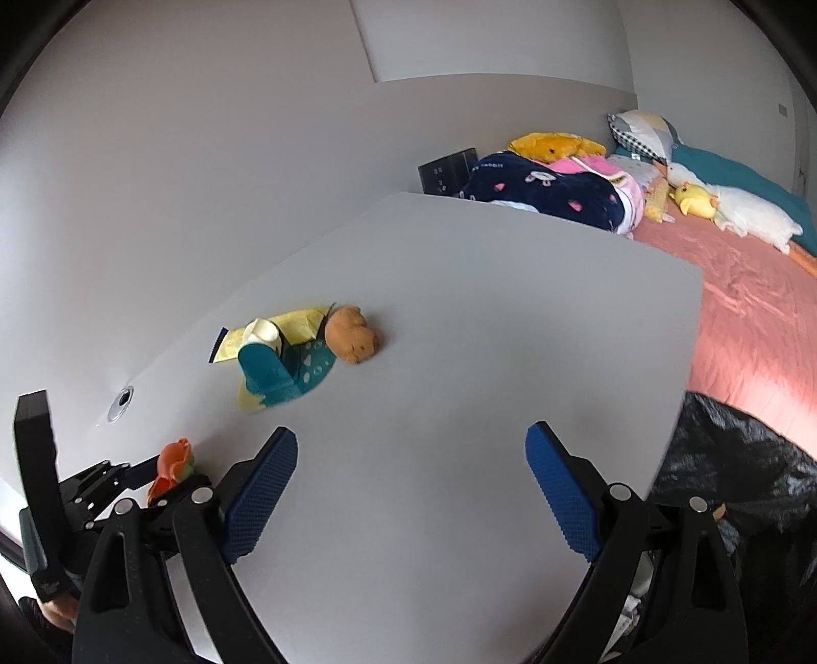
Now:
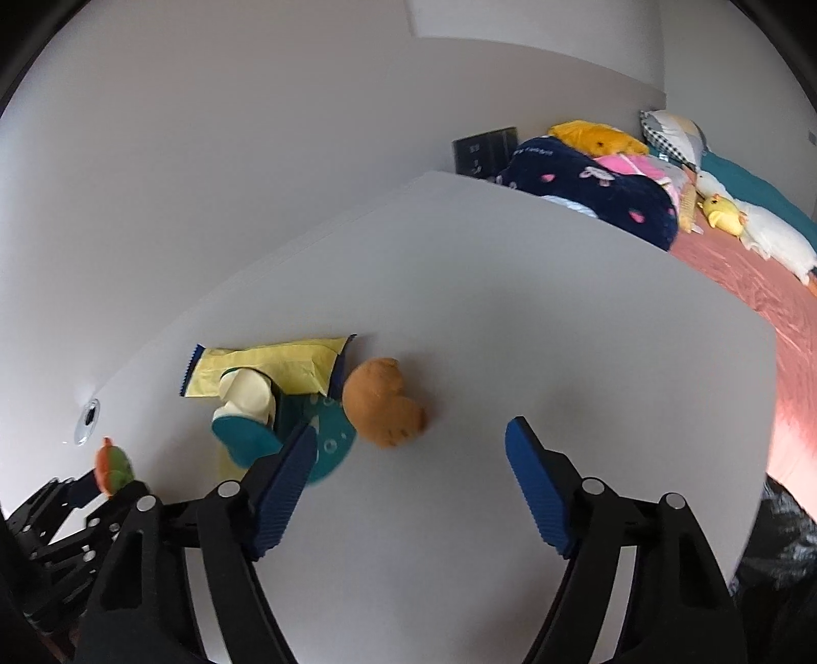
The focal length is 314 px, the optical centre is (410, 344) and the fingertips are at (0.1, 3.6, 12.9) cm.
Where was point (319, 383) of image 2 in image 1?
[311, 331]
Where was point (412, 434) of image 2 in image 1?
[369, 350]
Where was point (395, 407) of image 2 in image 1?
[356, 332]
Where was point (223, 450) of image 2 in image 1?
[243, 382]
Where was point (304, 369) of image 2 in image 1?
[301, 323]
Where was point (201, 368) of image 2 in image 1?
[227, 340]
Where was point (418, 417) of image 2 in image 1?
[373, 337]
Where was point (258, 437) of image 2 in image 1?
[268, 364]
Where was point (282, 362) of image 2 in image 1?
[286, 321]
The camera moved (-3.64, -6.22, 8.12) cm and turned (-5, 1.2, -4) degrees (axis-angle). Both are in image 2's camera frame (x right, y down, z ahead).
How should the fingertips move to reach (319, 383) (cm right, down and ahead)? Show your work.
Same point in image 1: (311, 331)
Lens distortion: small
Corrected for the turn = (311, 331) rotated by (5, -1.2, 4) degrees = (305, 296)
Parallax in y = 296 - 383 = -87 px
Pixels from centre = 296 - 344 = -48 px
Depth = (focal length · move down - pixels from centre · move ahead) / parallax = (314 · (-6.22) - (-48) · 8.12) / (-87) = (-1953.08 - (-389.76)) / (-87) = -1563.32 / (-87) = 18.0 cm
Right of the camera ≈ -5.4 cm
Down from the camera ≈ 2.3 cm
Offset = (right, down, depth) - fingertips = (-5.4, 2.3, 18.0) - (0.1, 3.6, 12.9) = (-5.5, -1.3, 5.1) cm
Would closing now pinch that exact spot? no
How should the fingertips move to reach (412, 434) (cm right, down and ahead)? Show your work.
Same point in image 1: (369, 350)
Lens distortion: small
Corrected for the turn = (369, 350) rotated by (5, -1.2, 4) degrees = (363, 319)
Parallax in y = 319 - 434 = -115 px
Pixels from centre = 319 - 344 = -25 px
Depth = (focal length · move down - pixels from centre · move ahead) / parallax = (314 · (-6.22) - (-25) · 8.12) / (-115) = (-1953.08 - (-203)) / (-115) = -1750.08 / (-115) = 15.2 cm
Right of the camera = (x - centre x) · depth / focal length = (412 - 410) · 15.2 / 314 = 0.1 cm
Down from the camera = (y - centre y) · depth / focal length = (434 - 344) · 15.2 / 314 = 4.4 cm
Offset = (right, down, depth) - fingertips = (0.1, 4.4, 15.2) - (0.1, 3.6, 12.9) = (0.0, 0.8, 2.3) cm
Would closing now pinch that exact spot? no
